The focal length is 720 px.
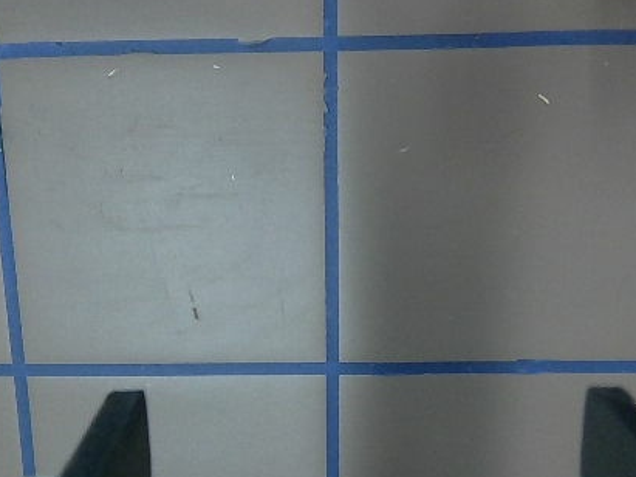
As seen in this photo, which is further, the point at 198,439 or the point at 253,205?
the point at 198,439

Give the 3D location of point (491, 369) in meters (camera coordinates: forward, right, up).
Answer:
(0.550, 0.131, -0.099)

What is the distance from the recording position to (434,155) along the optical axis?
515 millimetres

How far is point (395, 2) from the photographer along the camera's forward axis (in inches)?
19.39

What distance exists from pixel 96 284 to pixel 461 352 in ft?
0.916

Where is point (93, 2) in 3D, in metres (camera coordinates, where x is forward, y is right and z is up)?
(0.497, -0.156, 0.164)

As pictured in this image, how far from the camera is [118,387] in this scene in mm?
560

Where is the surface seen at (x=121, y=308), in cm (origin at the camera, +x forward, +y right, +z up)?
(54.7, -14.8, -5.3)

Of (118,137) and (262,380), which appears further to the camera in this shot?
(262,380)

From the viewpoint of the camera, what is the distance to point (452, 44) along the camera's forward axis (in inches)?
19.60

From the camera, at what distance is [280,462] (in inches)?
22.49

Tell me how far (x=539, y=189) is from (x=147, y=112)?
28.5 cm

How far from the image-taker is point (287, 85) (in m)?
0.507

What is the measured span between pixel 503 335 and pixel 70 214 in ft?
1.094

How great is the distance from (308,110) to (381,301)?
0.150m

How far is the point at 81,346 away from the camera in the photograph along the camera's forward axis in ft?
1.818

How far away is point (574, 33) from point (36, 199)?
400 mm

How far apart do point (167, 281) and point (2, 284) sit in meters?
0.126

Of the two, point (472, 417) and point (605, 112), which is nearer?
point (605, 112)

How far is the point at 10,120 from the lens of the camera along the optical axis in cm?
51.7

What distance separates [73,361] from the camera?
55.7cm
